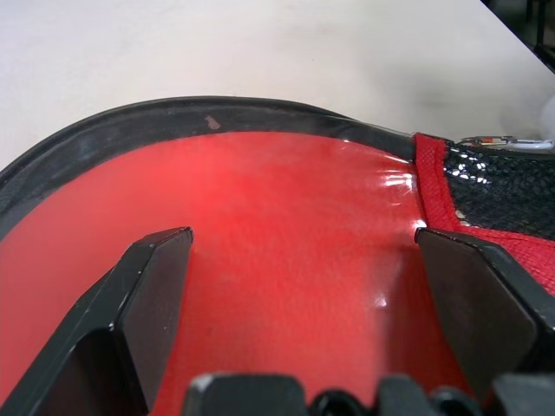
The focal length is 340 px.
Can you see whether pixel column 381, row 139 or pixel column 200, row 270 is farther from the camera?

Pixel column 381, row 139

please estimate depth for pixel column 441, row 120
In centimetres, please.

Roughly 18.0 cm

What depth would a depth sensor at the camera report for pixel column 472, row 227 (centimetres)?

Roughly 10.7 cm

Which of these is closer to the viewer: pixel column 394, row 217 or pixel column 517, row 123?

Pixel column 394, row 217

From where this photo was taken, how far away is pixel column 200, row 332 (centimetres)?

Roughly 9.4 cm

